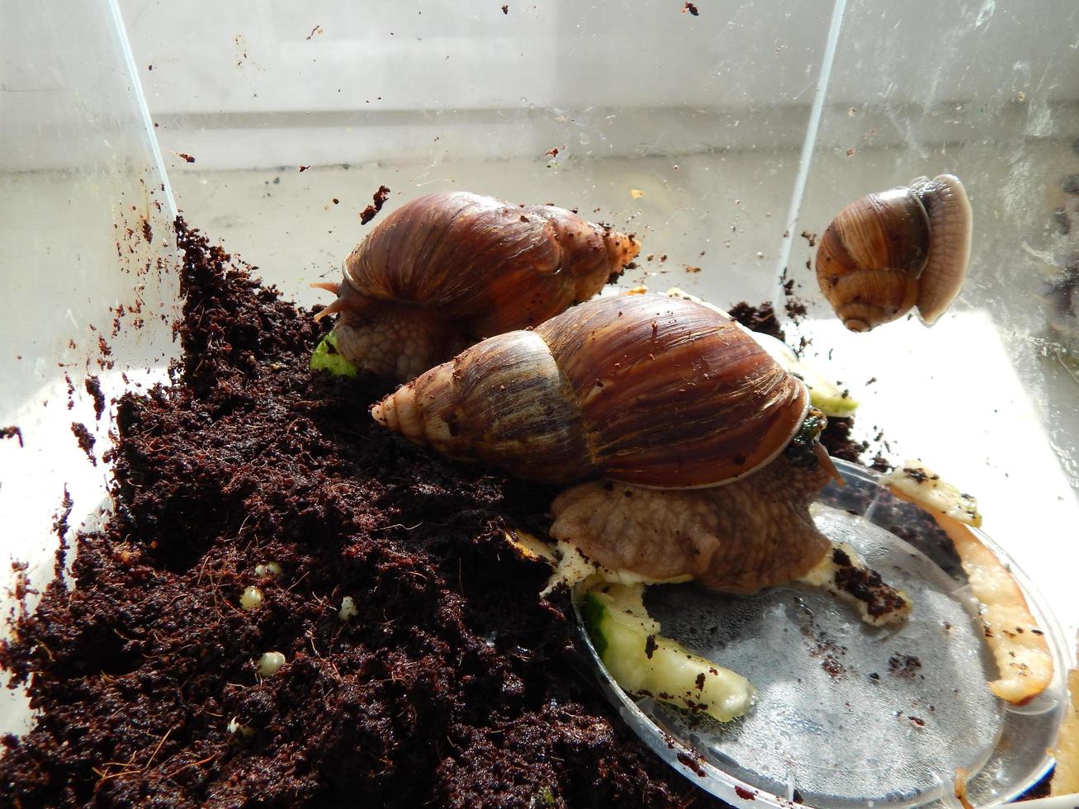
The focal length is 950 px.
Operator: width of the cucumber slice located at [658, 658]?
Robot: 13 mm.
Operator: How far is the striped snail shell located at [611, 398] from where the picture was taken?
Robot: 194 mm.
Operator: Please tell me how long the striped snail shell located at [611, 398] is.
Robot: 90 mm.
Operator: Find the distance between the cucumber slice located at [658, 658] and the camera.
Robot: 192 mm.
